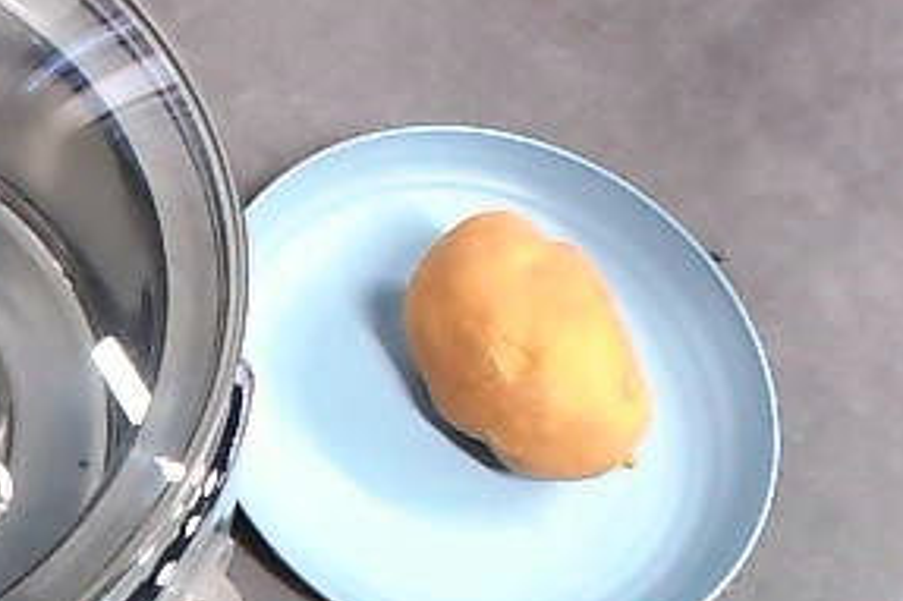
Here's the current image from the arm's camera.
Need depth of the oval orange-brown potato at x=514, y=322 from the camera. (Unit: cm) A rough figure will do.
45 centimetres
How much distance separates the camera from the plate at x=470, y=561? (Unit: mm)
466 millimetres
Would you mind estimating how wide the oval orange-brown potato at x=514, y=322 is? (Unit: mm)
66 millimetres
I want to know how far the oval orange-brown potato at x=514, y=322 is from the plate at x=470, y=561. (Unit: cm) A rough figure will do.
8 centimetres
